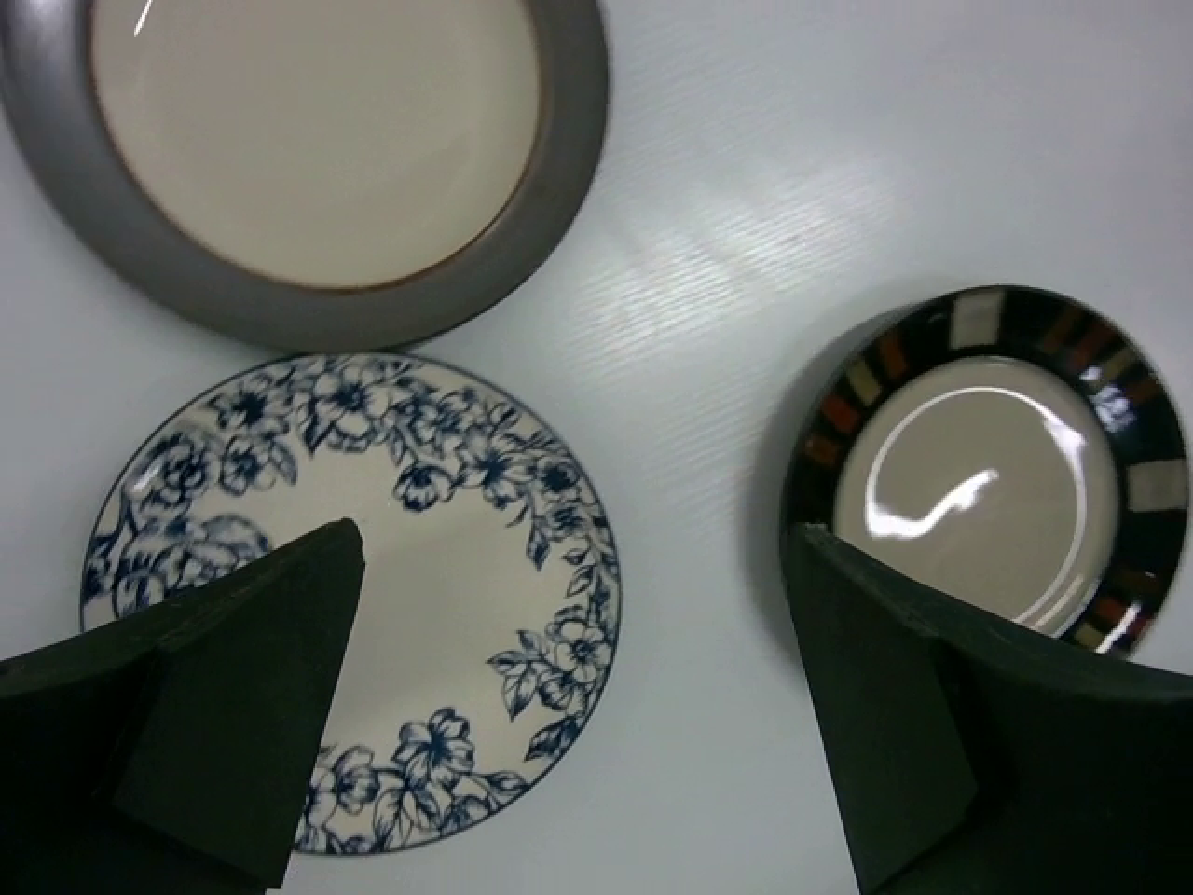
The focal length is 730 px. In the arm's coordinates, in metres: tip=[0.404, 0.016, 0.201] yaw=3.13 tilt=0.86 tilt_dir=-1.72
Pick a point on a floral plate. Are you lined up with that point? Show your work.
Floral plate: at (481, 644)
Spot straight below the gripper: (525, 482)
Gap right in the image ≈ -0.020 m
Gap up in the image ≈ -0.074 m
Image right, in the arm's axes = (cos(yaw), sin(yaw)) = (cos(3.13), sin(3.13)) = (-1.000, 0.012)
Image up, in the arm's axes = (-sin(yaw), cos(yaw)) = (-0.012, -1.000)
Move = gap right · image right + gap up · image up = -0.020 · (-1.000, 0.012) + (-0.074) · (-0.012, -1.000) = (0.021, 0.074) m
Goal = tip + move = (0.404, 0.016) + (0.021, 0.074) = (0.425, 0.090) m
Distance to move = √(0.021² + 0.074²) = 0.077 m
Lined up (within 0.02 m)? 0.077 ≥ 0.02, so no
